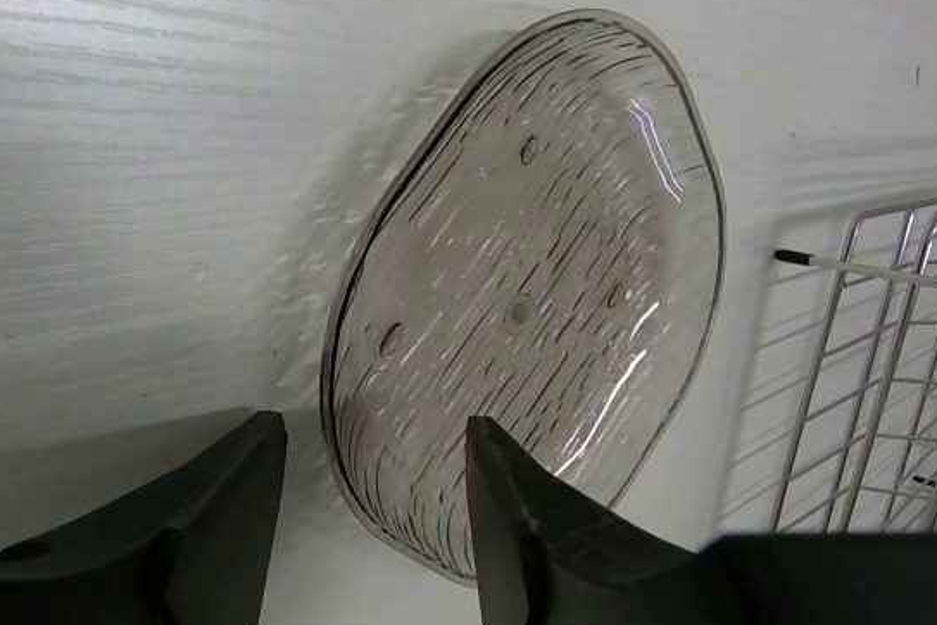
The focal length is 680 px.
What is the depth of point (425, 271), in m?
0.17
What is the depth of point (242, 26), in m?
0.13
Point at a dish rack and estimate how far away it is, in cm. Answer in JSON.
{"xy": [886, 463], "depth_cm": 50.3}
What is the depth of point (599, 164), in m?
0.20
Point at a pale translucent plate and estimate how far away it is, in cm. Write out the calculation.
Position in the image: (534, 273)
Opposite edges: (387, 540), (674, 62)
Size in pixels = sqrt((674 - 387)^2 + (540 - 62)^2) = 558 px
Physical size: about 16.8 cm
Depth = focal length * physical size / size in pixels = 680 * 16.8 / 558 = 20.5 cm
